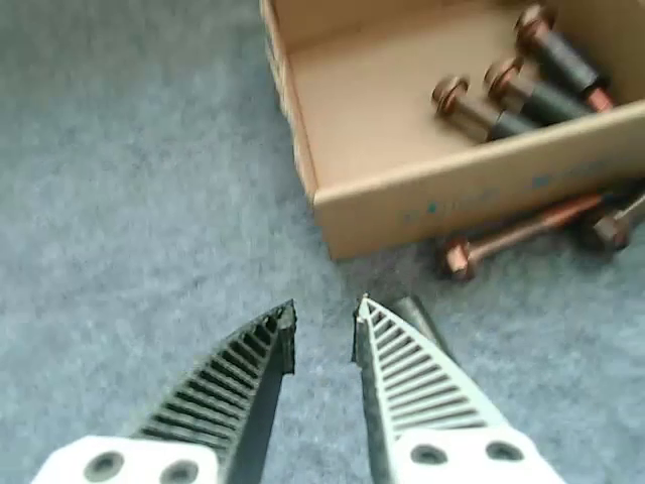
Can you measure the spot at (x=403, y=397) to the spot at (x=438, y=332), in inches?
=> 3.6 inches
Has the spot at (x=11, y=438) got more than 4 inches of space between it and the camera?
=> yes
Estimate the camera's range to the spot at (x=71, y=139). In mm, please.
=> 290 millimetres
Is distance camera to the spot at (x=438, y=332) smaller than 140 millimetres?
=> no
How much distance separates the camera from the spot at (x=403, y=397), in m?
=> 0.096 metres
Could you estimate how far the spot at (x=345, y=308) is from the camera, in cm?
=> 20.3 centimetres
